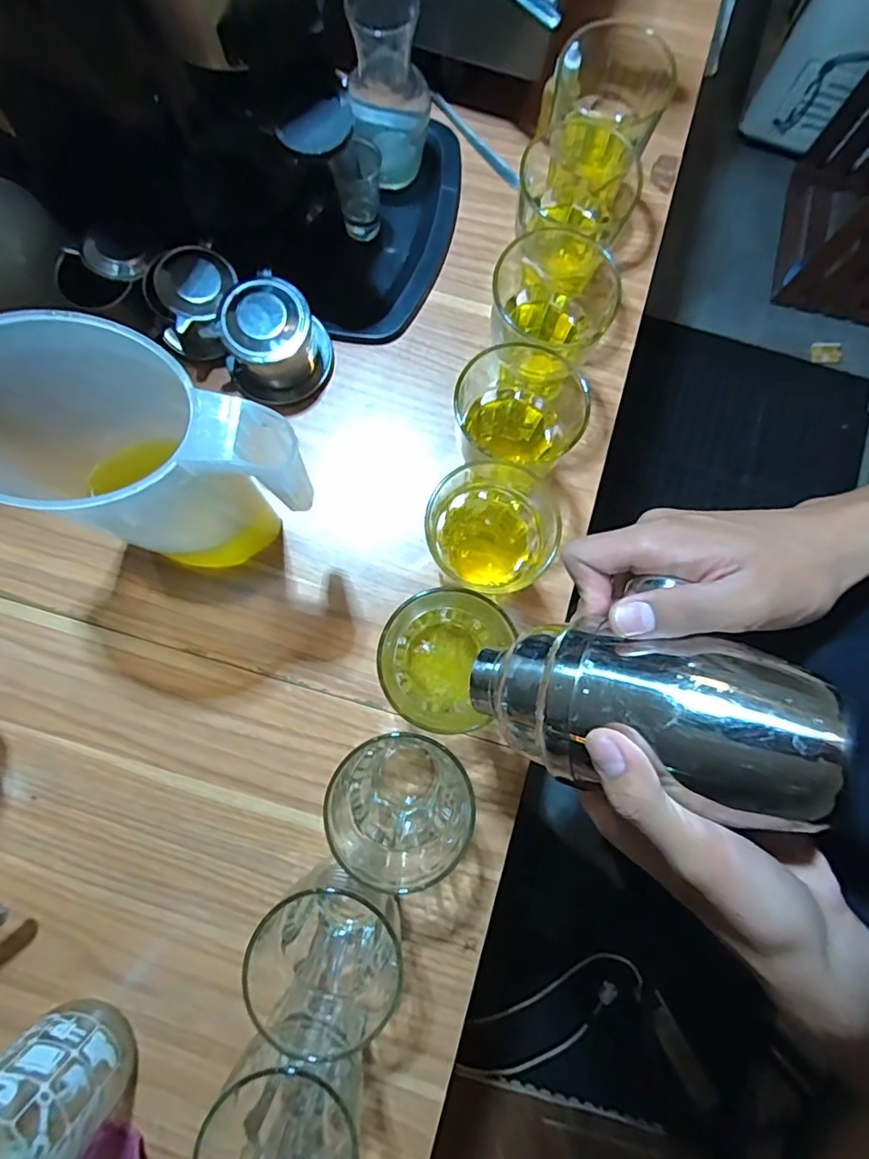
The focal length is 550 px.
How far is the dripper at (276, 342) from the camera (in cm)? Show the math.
Edge pixels: (276, 277), (276, 408)
True size ≈ 11.1 cm
Apparent size = 408 - 277 = 131 px
Depth = focal length · true size / apparent size = 550 · 11.1 / 131 = 46.6 cm
